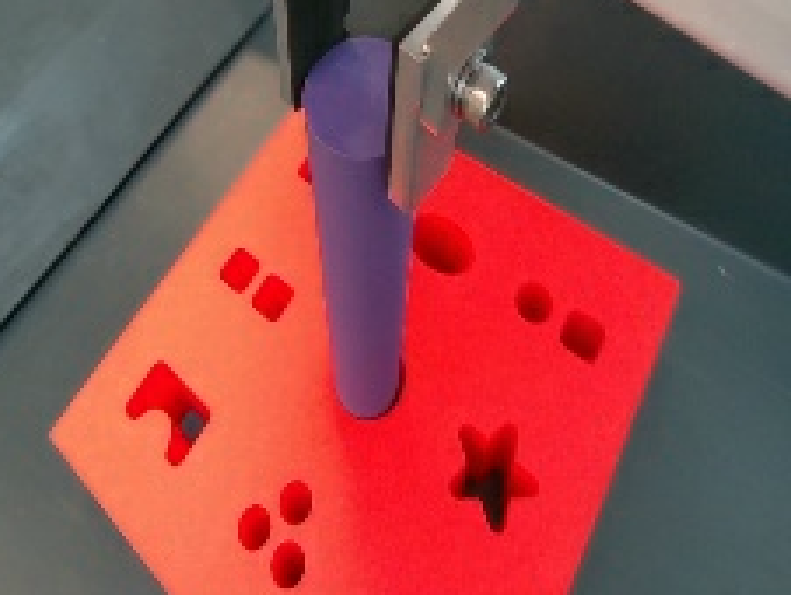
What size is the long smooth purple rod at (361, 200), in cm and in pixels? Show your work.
Real span ≈ 13.8 cm
Opposite edges: (344, 44), (384, 409)
Apparent span = √((384 - 344)² + (409 - 44)²) = 367 px
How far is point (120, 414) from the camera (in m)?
0.28
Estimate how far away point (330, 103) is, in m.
0.15
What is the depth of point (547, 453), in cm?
24.0
